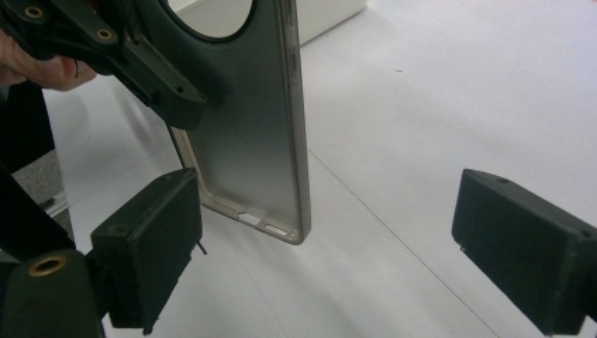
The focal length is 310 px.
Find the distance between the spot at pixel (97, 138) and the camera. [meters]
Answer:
0.322 meters.
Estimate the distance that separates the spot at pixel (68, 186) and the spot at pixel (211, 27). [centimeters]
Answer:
20.4 centimeters.
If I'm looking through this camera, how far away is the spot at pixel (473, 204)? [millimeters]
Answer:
85 millimeters.
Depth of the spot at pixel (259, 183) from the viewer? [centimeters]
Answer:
18.7 centimeters.
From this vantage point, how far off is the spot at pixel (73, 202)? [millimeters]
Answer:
278 millimeters.
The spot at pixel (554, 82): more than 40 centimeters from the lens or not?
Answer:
No.
